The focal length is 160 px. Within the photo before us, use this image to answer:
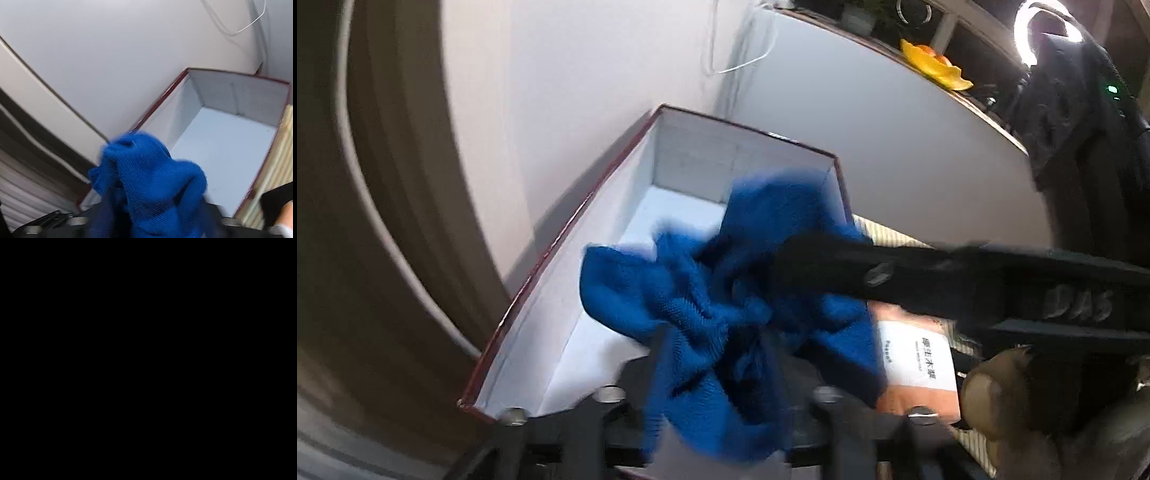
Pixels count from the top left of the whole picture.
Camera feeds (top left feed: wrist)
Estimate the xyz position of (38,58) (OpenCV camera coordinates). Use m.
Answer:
(-0.128, -0.079, 0.153)

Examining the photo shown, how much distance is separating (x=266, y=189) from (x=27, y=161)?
0.443m

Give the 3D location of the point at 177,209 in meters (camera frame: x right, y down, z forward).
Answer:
(0.021, 0.061, 0.096)

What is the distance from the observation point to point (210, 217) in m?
0.073

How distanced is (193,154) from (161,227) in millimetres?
191

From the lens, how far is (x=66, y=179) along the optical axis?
336 millimetres

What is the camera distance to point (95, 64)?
0.649 feet

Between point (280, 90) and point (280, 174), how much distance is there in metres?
0.120

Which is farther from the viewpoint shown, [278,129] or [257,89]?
[257,89]

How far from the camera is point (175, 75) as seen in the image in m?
0.277

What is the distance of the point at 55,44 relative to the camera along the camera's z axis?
0.160m

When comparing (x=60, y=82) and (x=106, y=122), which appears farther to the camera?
(x=106, y=122)

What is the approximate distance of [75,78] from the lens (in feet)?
0.618

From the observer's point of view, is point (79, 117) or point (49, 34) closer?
point (49, 34)

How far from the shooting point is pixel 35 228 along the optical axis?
0.187ft

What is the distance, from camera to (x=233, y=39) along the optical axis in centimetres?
34.4
